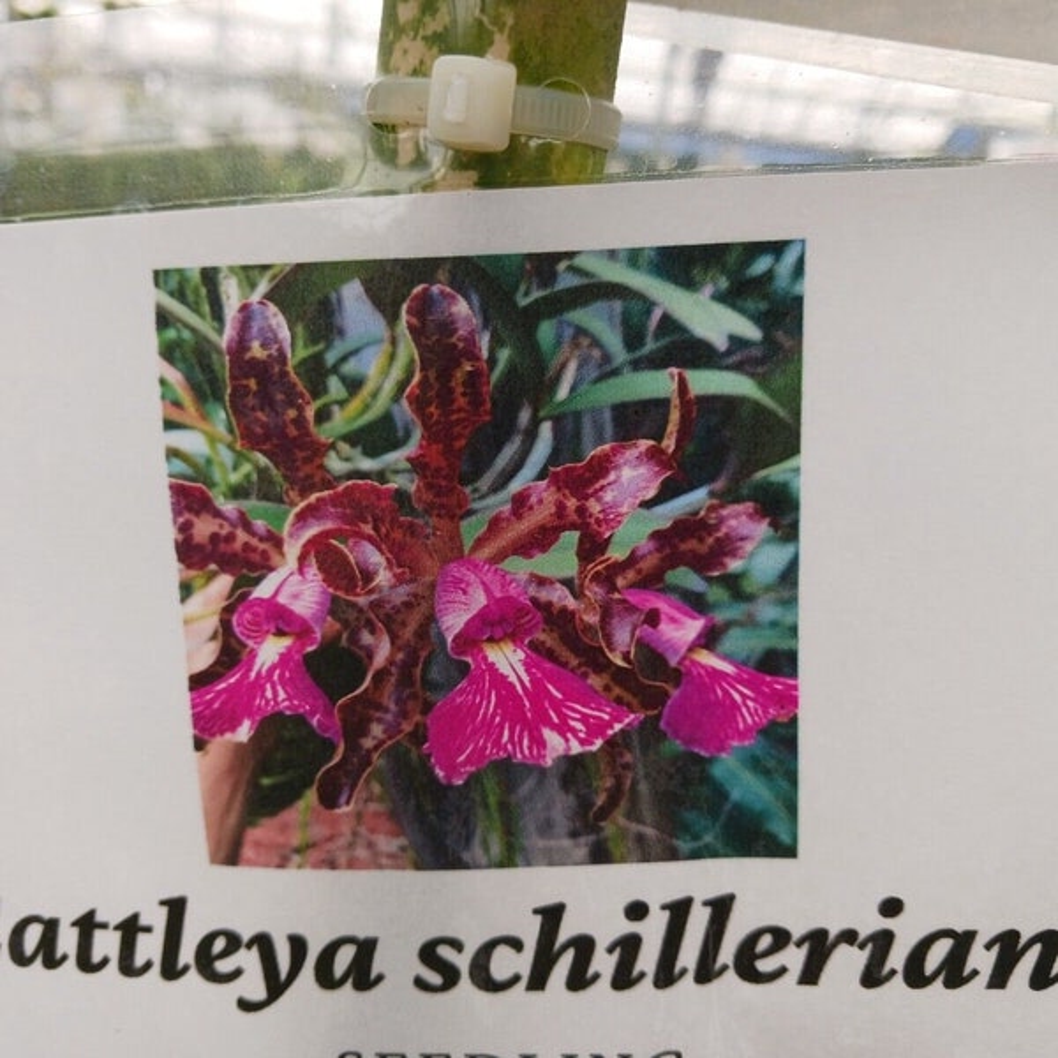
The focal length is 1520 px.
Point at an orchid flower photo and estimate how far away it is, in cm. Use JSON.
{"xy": [489, 554], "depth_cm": 15.0}
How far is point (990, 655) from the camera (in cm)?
15.0
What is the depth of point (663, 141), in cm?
15.0
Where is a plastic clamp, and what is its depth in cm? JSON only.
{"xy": [489, 106], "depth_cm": 14.1}
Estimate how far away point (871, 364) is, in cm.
14.7
